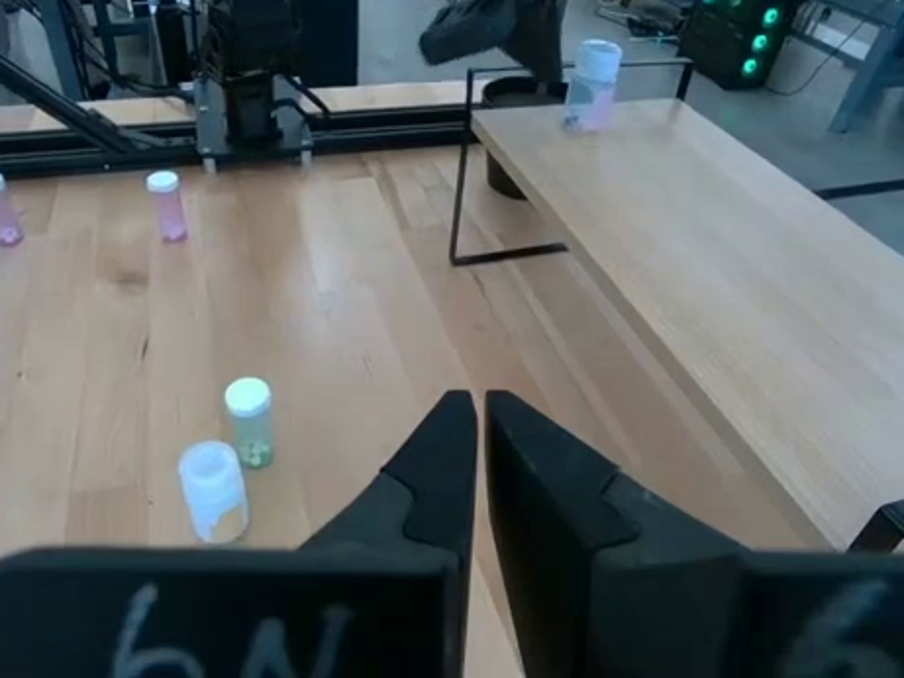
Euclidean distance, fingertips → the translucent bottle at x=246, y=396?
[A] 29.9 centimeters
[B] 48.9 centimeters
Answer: [A]
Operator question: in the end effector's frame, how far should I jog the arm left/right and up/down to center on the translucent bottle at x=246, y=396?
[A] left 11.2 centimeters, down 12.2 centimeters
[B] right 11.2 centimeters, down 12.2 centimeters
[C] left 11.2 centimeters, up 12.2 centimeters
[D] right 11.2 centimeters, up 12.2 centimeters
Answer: [A]
